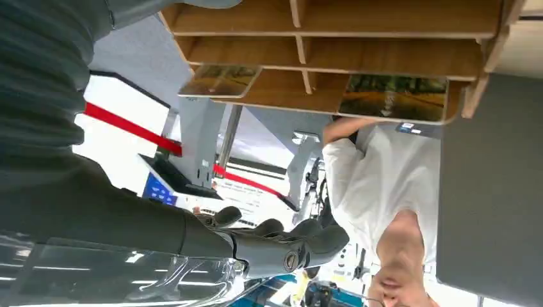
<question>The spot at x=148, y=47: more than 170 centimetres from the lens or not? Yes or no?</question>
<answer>yes</answer>
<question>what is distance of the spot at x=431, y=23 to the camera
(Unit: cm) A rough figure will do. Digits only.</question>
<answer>14</answer>
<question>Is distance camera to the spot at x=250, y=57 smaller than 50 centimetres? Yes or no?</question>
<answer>yes</answer>
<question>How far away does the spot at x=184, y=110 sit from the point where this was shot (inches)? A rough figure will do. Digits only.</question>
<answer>58</answer>
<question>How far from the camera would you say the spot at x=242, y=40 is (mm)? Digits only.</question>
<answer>215</answer>
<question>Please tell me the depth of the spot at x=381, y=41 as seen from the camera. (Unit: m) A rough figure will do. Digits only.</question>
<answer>0.18</answer>
